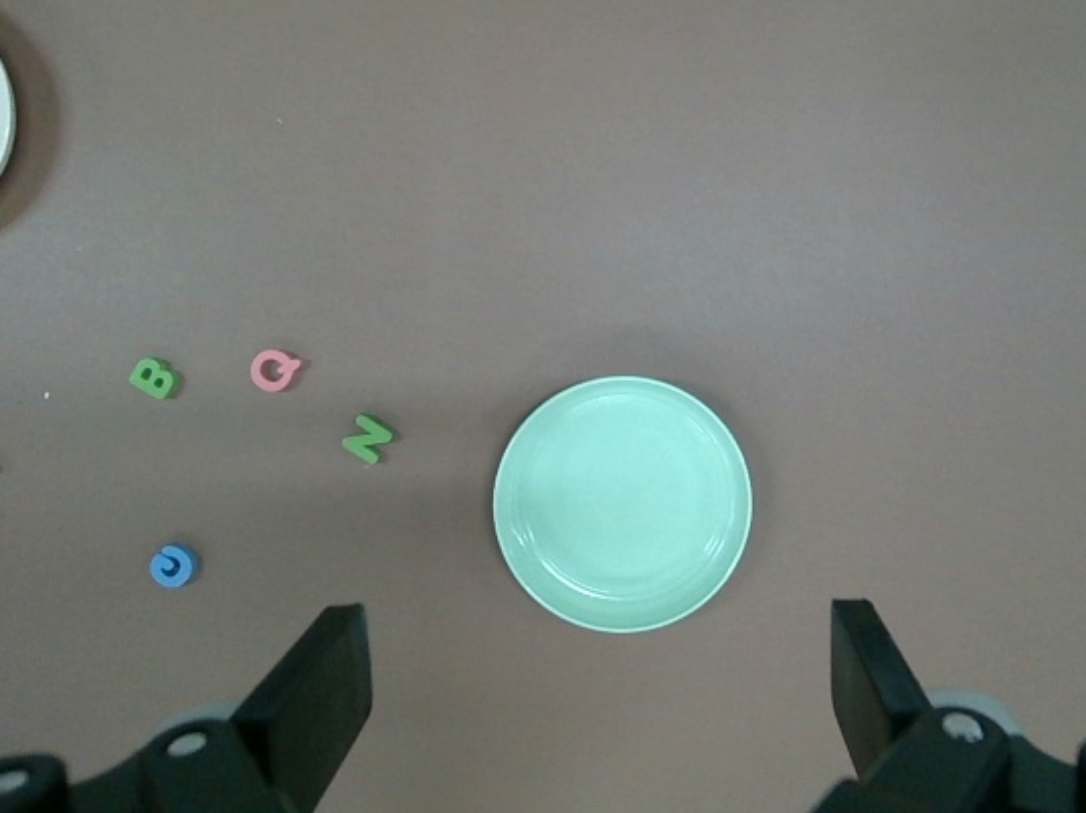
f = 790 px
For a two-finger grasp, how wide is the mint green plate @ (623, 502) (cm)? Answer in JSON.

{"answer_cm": 20}

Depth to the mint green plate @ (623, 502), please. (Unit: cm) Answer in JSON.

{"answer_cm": 62}

